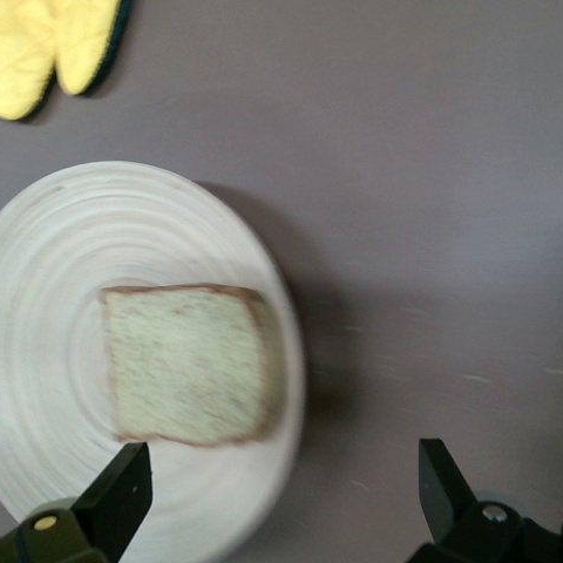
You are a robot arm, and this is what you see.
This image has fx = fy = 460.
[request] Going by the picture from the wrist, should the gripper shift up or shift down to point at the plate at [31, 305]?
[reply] Up.
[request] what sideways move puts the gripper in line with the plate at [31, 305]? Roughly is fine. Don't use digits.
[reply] Left: twenty-two centimetres.
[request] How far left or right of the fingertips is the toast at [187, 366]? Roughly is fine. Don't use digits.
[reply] Left: eight centimetres.
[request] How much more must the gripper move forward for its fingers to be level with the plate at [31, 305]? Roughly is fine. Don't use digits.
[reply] Twenty-two centimetres.
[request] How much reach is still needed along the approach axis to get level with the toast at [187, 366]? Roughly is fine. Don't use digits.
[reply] Sixteen centimetres.
